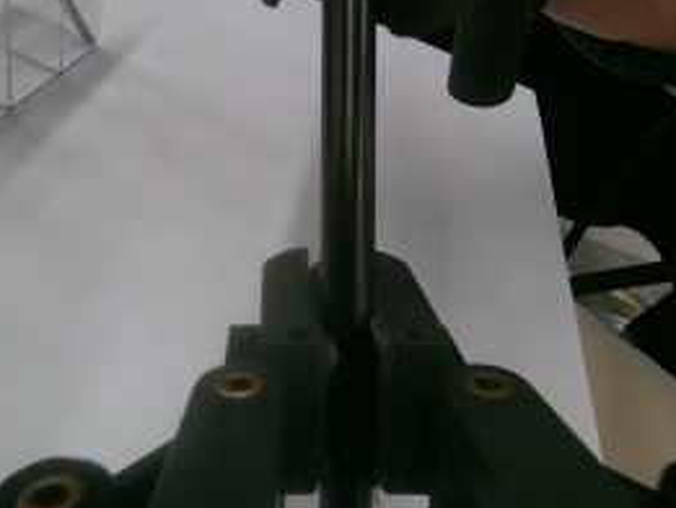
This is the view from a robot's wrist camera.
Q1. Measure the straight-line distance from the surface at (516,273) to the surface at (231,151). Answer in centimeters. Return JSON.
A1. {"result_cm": 16.1}

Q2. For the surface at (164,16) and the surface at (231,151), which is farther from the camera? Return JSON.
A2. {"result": "surface at (164,16)"}

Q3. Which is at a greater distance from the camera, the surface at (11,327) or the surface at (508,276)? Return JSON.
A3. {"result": "surface at (508,276)"}

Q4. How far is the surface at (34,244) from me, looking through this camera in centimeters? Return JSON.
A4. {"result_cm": 20.0}

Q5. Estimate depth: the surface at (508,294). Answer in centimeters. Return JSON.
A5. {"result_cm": 29.0}

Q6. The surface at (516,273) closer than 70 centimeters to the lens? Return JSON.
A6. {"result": true}

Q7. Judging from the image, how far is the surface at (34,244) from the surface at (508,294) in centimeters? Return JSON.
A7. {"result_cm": 21.9}

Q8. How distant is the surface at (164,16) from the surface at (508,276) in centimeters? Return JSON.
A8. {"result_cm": 26.3}

